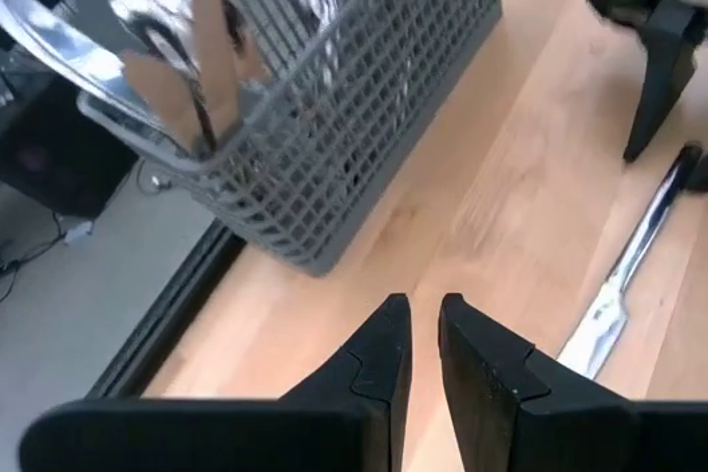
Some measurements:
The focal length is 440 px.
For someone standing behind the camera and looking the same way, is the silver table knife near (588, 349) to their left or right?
Right.
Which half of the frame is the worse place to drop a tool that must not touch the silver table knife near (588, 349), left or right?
Right.
